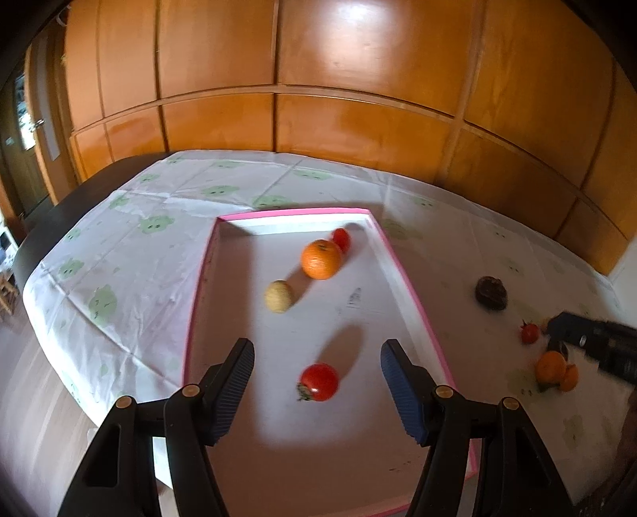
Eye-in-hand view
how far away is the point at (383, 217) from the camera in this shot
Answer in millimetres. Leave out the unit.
338
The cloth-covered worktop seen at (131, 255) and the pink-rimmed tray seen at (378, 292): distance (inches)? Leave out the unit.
12.3
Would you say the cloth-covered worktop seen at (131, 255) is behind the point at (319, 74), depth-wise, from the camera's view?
No
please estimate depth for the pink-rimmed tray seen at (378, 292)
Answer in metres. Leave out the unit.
0.240
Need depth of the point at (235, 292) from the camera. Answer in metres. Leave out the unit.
0.226
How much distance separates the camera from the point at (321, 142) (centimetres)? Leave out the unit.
47.5
